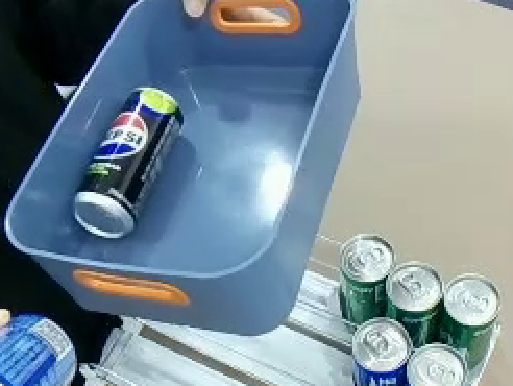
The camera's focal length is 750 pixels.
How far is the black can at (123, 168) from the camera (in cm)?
61.5
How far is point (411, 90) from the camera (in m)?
0.96
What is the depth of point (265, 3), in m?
0.60
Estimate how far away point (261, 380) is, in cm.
78.2
